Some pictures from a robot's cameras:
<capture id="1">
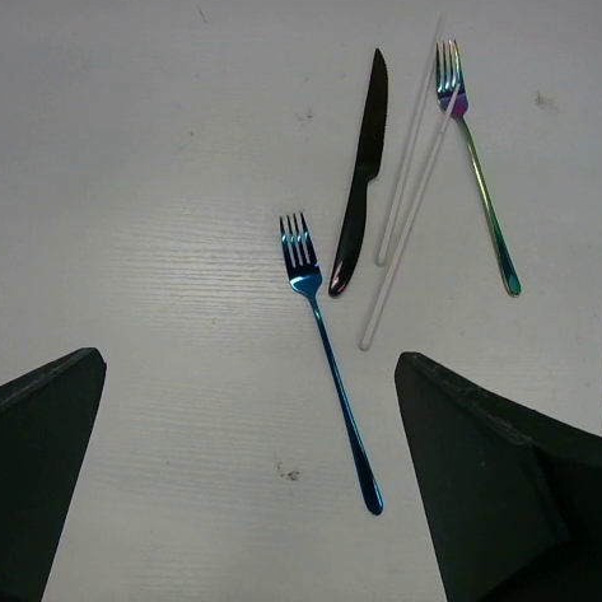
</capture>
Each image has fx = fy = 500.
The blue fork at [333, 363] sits 20.9 centimetres from the gripper's fingertips.
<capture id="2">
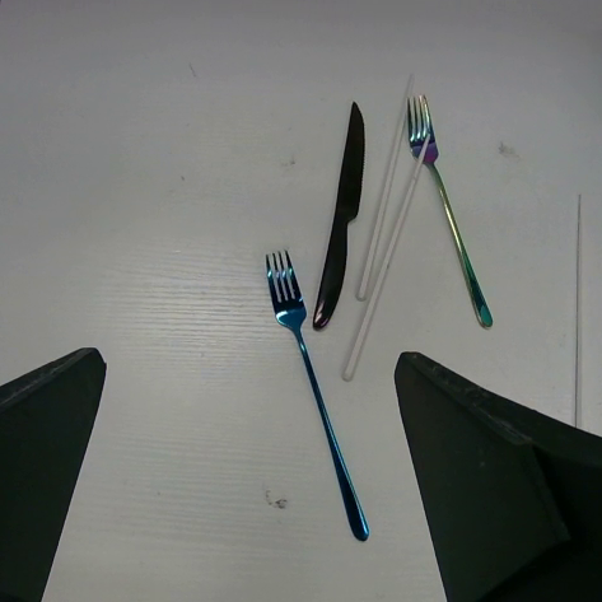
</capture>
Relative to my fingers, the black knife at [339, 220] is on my right.
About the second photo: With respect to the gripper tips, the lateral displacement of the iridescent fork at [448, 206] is 15.7 centimetres right.
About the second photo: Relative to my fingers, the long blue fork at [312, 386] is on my right.
